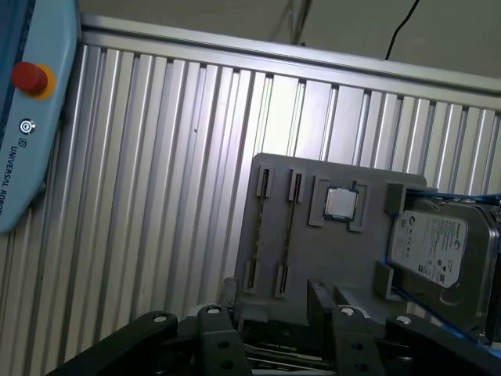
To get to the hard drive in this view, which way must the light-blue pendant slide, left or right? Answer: right
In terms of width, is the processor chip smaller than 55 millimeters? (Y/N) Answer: Y
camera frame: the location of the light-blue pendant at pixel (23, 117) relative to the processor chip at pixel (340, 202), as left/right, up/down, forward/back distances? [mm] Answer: 346 to the left, 91 up, 23 back
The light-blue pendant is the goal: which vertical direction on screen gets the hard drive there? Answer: up
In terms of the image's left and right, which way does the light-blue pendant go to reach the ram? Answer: right
